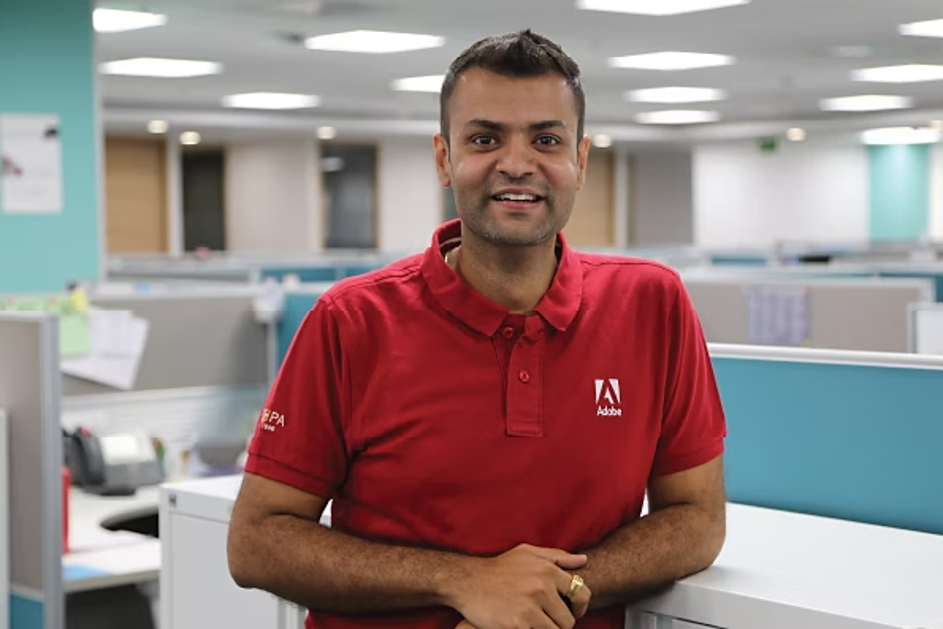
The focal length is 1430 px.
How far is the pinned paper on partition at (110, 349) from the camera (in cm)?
391.6
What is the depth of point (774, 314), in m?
4.438
